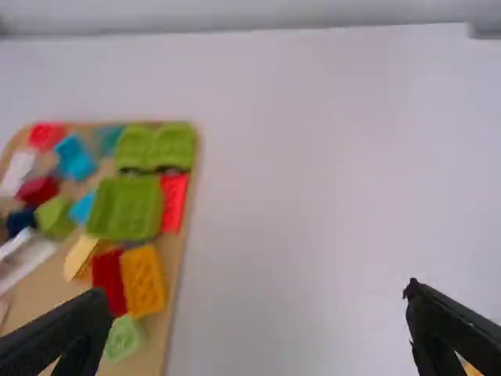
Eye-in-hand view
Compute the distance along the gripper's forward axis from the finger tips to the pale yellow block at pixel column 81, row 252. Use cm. Still 17.5 centimeters.
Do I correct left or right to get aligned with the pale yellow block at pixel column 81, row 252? Left.
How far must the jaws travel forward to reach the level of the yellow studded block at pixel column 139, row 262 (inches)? 6.7 inches forward.
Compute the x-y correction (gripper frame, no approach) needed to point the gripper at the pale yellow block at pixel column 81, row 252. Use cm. To line the gripper up with the pale yellow block at pixel column 81, row 252 in its own frame, it should move 17.7 centimeters left and 11.6 centimeters down.
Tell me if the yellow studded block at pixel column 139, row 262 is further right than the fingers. no
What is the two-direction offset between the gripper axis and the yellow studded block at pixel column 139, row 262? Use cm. It's 11.7 centimeters left and 12.4 centimeters down in the gripper's frame.
